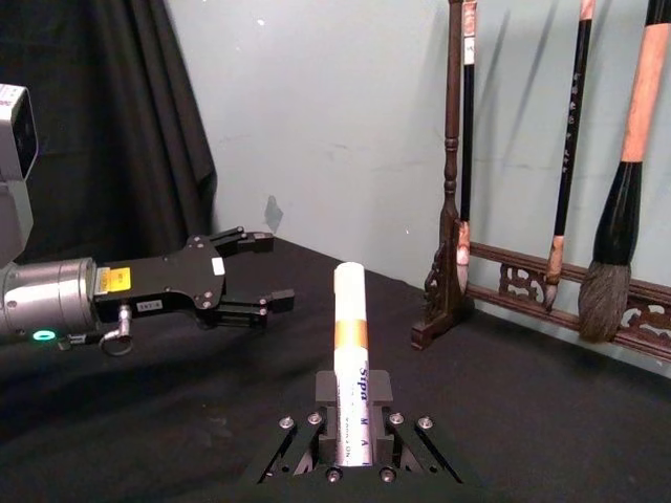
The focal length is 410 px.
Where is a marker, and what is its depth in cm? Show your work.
Location: (350, 355)
Edge pixels: (334, 364), (368, 363)
Apparent size = √((368 − 334)² + (364 − 363)²) = 34 px
Actual size ≈ 1.3 cm
Distance = focal length × actual size ÷ apparent size = 410 × 1.3 ÷ 34 = 15.7 cm
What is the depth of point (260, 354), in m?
0.45
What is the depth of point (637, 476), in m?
0.27
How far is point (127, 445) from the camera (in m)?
0.34
